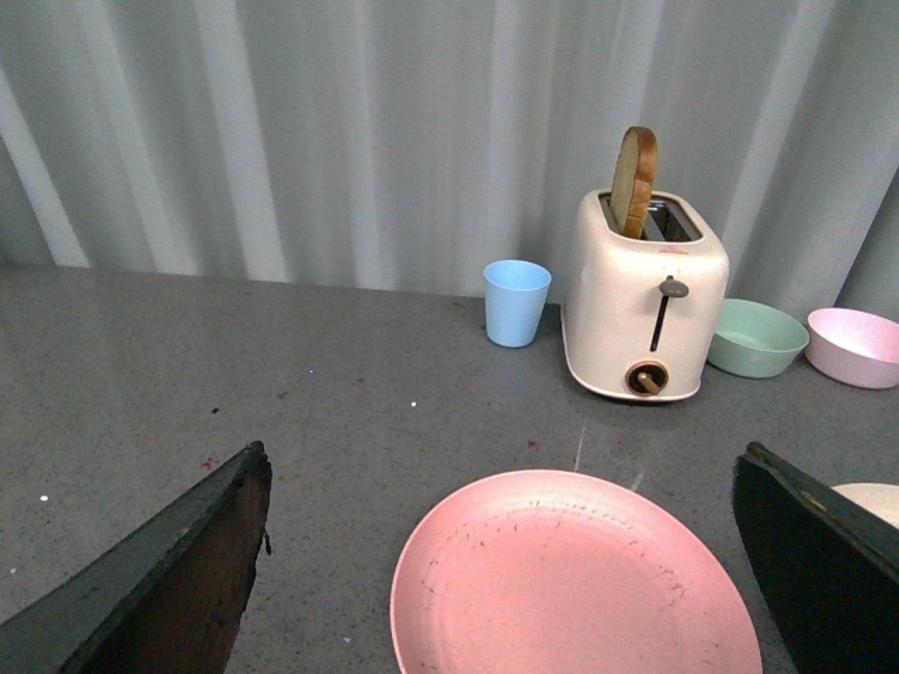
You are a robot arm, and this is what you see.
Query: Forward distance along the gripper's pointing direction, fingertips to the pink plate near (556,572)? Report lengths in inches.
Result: 7.5 inches
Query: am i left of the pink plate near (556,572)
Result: yes
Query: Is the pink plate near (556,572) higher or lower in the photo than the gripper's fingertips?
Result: lower
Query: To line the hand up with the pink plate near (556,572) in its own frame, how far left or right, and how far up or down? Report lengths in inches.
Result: right 2.7 inches, down 10.9 inches
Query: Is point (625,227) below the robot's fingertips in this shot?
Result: no
